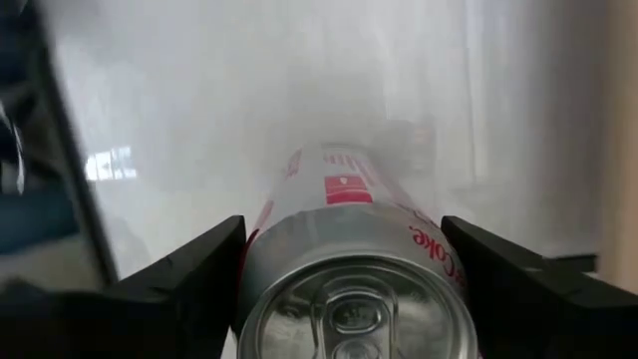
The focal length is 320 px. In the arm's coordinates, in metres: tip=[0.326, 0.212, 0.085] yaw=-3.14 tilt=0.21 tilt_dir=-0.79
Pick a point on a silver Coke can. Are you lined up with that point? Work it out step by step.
Silver Coke can: pixel (343, 229)
Spot straight below the gripper: (347, 235)
Gap right in the picture ≈ 0.001 m
Gap up in the picture ≈ 0.014 m
Picture right, in the arm's axes = (cos(yaw), sin(yaw)) = (cos(-3.14), sin(-3.14)) = (-1.000, -0.002)
Picture up, in the arm's axes = (-sin(yaw), cos(yaw)) = (0.002, -1.000)
Move = gap right × picture right + gap up × picture up = 0.001 × (-1.000, -0.002) + 0.014 × (0.002, -1.000) = (-0.001, -0.014) m
Goal = tip + move = (0.326, 0.212) + (-0.001, -0.014) = (0.325, 0.198) m
Length of the move = √((-0.001)² + (-0.014)²) = 0.014 m
Lined up (within 0.02 m)? 0.014 < 0.02, so yes
